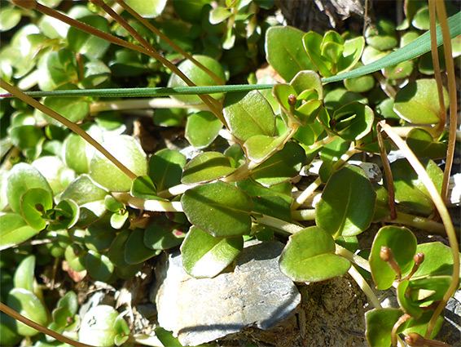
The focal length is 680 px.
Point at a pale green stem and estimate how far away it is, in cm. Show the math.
Pixel: (140, 104)
Opposite edges: (90, 105), (204, 104)
Span in the image = √((204 - 90)² + (105 - 104)²) = 114 px
Physical span ≈ 1.8 cm
Distance = focal length × physical span / span in the image = 680 × 1.8 / 114 = 10.7 cm
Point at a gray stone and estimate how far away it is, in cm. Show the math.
Pixel: (225, 296)
Opposite edges: (158, 309), (291, 282)
Span in the image = √((291 - 158)² + (309 - 282)²) = 136 px
Physical span ≈ 1.8 cm
Distance = focal length × physical span / span in the image = 680 × 1.8 / 136 = 9.0 cm
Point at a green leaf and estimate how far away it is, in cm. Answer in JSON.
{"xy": [312, 256], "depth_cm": 8.3}
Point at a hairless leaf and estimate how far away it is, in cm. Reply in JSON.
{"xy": [346, 202], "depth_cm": 8.7}
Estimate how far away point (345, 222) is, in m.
0.087
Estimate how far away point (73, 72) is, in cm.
11.1
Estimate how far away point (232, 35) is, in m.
0.111
